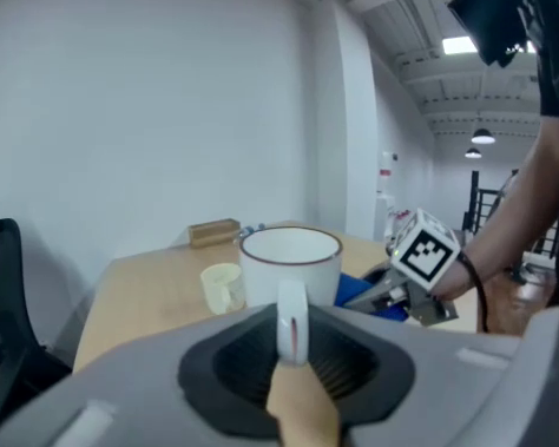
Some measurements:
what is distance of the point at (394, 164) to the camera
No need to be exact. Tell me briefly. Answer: Depth: 226 centimeters.
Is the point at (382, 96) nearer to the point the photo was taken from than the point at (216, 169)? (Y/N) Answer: N
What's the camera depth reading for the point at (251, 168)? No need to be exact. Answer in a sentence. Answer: That's 94 centimeters.
